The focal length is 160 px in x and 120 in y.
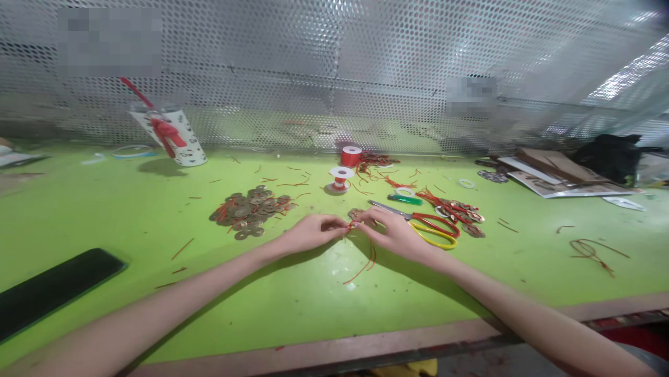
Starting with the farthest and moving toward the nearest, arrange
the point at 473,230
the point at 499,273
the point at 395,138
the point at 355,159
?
the point at 395,138 > the point at 355,159 > the point at 473,230 > the point at 499,273

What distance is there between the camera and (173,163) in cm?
44.8

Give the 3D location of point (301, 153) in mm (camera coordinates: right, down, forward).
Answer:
(-128, -166, 590)

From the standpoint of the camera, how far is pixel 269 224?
324 mm

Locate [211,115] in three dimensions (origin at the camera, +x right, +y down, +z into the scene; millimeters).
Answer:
(-451, -343, 589)

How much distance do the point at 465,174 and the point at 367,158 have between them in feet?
1.181

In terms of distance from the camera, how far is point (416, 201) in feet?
1.394

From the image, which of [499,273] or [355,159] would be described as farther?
[355,159]

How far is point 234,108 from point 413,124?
81.9cm

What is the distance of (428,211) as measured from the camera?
39.9 centimetres

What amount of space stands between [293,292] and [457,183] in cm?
58.8

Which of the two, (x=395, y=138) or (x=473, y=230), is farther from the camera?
(x=395, y=138)

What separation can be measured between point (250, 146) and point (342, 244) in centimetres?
53.9

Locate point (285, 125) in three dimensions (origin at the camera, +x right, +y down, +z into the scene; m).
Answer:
(-0.200, -0.322, 0.642)

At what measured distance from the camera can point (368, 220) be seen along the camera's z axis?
0.988 feet

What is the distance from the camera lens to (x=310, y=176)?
47.6 cm

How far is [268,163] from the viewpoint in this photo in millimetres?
513

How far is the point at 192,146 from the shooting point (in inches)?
16.67

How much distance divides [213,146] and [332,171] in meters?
0.451

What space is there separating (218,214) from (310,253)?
0.210 metres

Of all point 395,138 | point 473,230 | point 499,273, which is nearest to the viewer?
point 499,273

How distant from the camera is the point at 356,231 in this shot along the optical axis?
1.090ft

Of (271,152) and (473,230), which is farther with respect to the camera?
(271,152)
